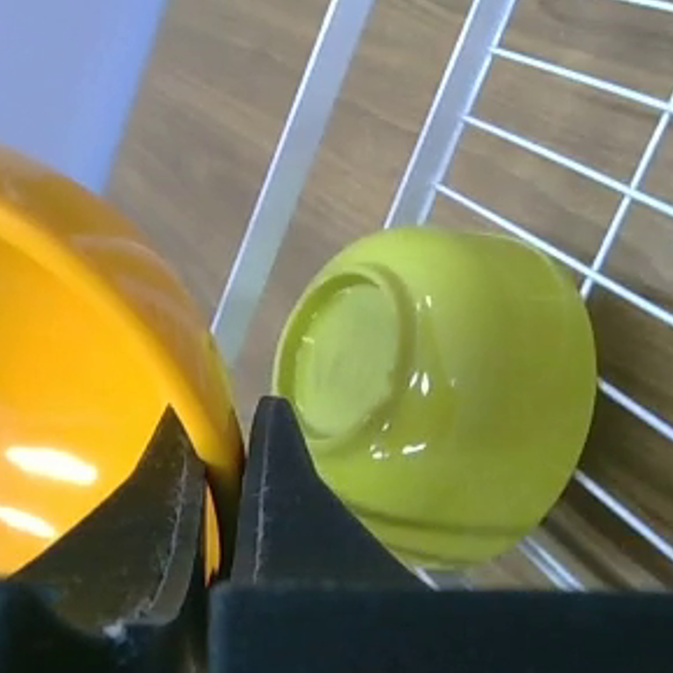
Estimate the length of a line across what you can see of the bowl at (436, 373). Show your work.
True size: about 9.7 cm
Edges: (330, 263), (558, 492)
Size in the image = sqrt((558 - 330)^2 + (492 - 263)^2) = 323 px
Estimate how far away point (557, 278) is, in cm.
27.4
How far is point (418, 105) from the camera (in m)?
0.428
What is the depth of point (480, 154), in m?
0.385
